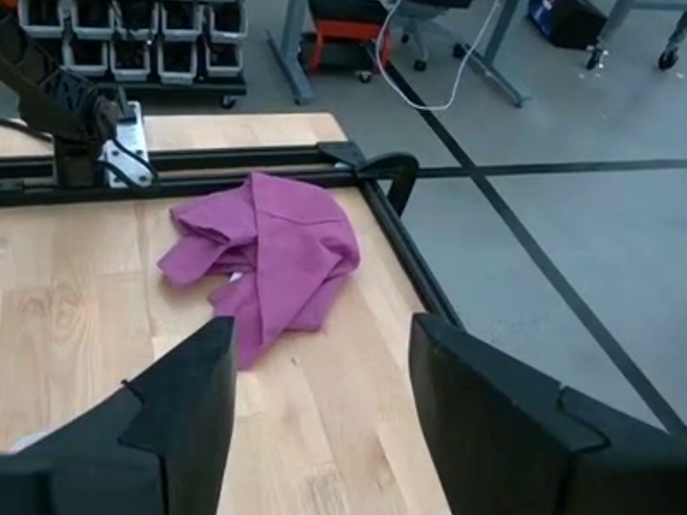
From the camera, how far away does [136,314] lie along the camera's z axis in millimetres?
545

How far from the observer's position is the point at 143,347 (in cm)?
52.0

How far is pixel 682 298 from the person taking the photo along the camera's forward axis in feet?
7.126

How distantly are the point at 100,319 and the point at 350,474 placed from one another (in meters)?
0.279

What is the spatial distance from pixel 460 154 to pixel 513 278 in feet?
2.472

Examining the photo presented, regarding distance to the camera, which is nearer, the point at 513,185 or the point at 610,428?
the point at 610,428

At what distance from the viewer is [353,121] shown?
2556 millimetres

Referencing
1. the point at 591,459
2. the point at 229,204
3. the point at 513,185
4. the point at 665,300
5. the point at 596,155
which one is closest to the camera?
the point at 591,459

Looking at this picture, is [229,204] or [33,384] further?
[229,204]

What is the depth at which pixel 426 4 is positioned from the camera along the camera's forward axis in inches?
112.35

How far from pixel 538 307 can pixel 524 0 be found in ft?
6.116

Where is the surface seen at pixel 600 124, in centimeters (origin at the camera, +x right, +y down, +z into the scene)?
(131.2, -69.2, 306.3)

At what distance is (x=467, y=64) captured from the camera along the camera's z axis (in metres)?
3.276

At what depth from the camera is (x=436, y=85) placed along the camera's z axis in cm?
300.8

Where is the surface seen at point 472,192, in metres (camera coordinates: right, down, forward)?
(0.516, -0.271, 2.366)

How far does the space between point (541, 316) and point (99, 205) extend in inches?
63.49

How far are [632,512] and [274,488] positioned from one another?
449 mm

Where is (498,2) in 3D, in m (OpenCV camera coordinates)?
(0.857, -1.438, 3.223)

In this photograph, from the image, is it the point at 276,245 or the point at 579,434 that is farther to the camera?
the point at 276,245

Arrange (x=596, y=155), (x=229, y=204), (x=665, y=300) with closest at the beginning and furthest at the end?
1. (x=229, y=204)
2. (x=665, y=300)
3. (x=596, y=155)

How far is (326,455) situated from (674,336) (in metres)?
1.882

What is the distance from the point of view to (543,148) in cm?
275.9

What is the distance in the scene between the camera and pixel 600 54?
357.6 cm
